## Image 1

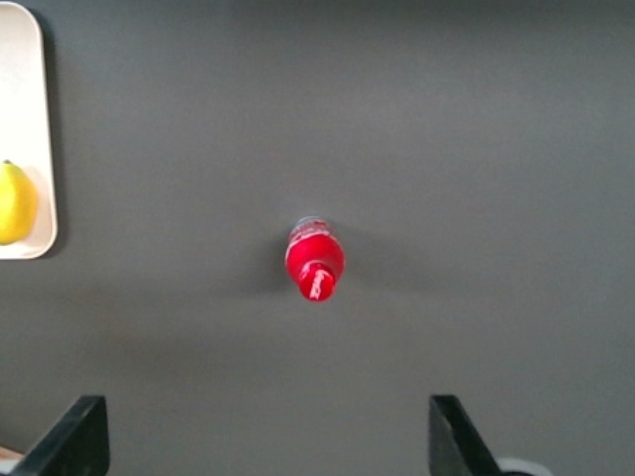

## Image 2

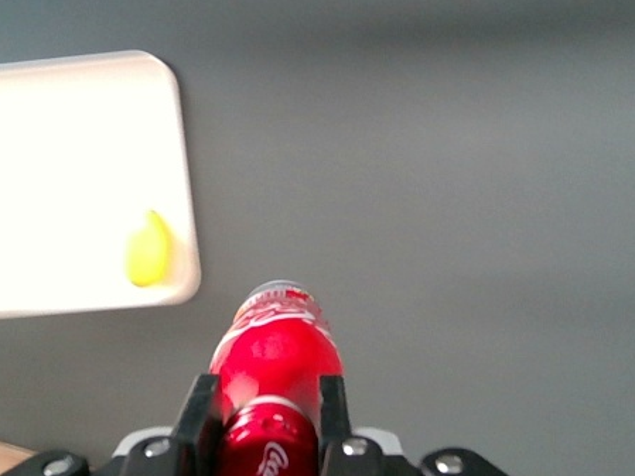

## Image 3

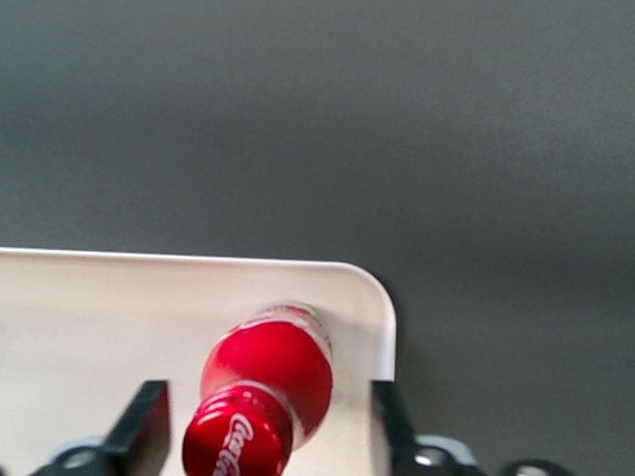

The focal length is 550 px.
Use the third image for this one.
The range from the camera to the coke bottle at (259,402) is 14 cm.
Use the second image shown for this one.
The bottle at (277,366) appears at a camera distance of 16 cm.
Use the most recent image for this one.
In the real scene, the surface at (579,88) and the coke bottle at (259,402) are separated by 29 cm, point to point.
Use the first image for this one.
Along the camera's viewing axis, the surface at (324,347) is 61 cm out.
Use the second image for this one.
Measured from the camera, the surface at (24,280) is 60 cm away.
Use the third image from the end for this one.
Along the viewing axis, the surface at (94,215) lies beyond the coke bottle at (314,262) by 16 cm.
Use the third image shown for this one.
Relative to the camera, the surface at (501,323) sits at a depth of 32 cm.
